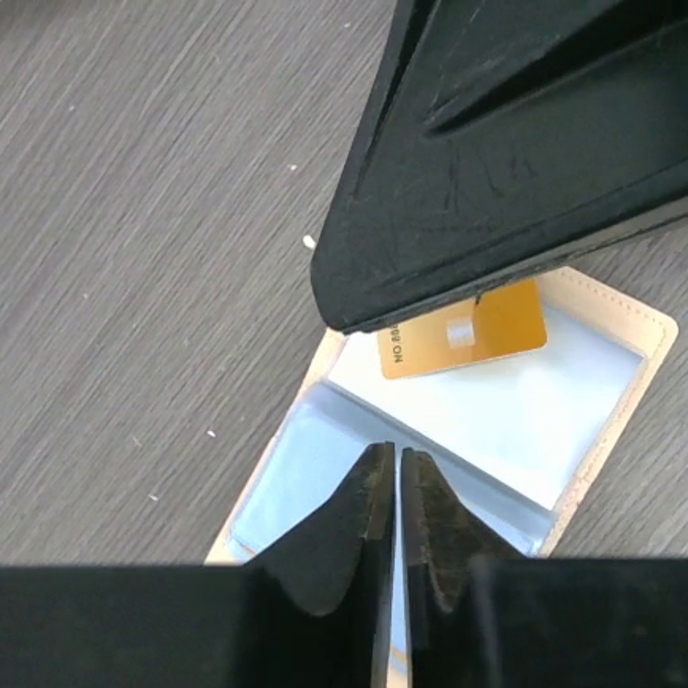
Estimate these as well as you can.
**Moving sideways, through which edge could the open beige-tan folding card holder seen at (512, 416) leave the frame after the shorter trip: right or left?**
Right

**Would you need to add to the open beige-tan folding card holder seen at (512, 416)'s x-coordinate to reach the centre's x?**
No

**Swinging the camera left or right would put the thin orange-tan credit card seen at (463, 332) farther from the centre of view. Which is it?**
Left

